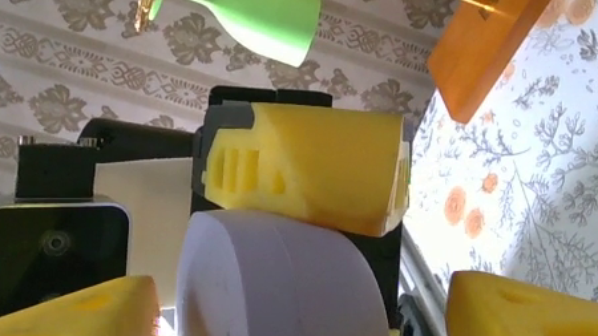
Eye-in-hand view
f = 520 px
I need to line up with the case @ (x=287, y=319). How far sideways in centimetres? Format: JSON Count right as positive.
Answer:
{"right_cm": -0.3}
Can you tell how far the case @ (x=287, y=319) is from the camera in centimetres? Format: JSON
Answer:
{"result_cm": 7.3}
